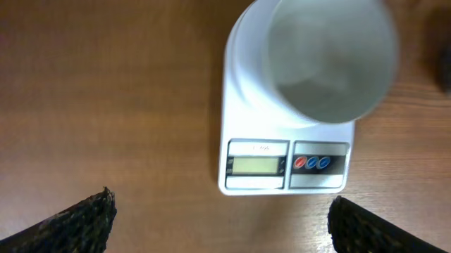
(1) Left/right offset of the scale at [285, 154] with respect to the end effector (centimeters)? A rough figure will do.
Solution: Probably 7 centimeters to the right.
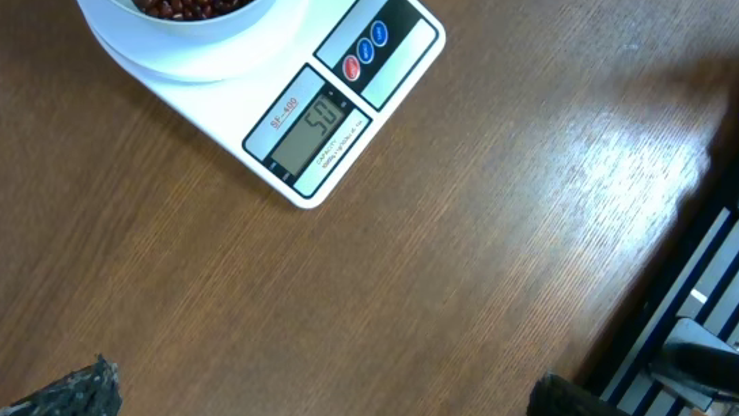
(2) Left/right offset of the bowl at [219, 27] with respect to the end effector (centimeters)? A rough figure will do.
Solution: Probably 6 centimeters to the left.
